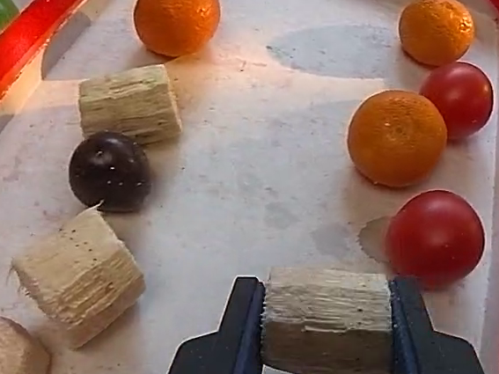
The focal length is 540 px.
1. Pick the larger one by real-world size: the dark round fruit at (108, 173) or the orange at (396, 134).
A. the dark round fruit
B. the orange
B.
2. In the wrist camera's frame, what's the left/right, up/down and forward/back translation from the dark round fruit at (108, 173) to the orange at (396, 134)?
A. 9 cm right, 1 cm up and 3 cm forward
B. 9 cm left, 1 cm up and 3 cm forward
A.
